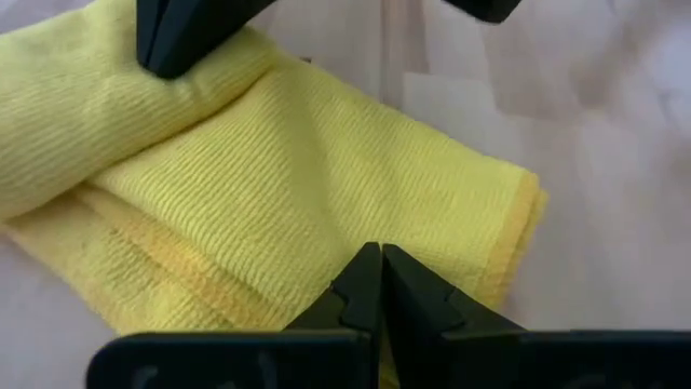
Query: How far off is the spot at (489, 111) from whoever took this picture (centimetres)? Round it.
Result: It's about 16 centimetres away.
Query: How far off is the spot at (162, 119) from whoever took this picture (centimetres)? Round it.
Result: It's about 11 centimetres away.
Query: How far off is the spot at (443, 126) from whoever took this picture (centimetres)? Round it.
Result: It's about 15 centimetres away.
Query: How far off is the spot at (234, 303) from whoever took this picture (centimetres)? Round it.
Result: It's about 9 centimetres away.
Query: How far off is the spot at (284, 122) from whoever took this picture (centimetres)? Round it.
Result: It's about 12 centimetres away.
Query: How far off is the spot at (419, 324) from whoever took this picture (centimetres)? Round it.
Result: It's about 7 centimetres away.
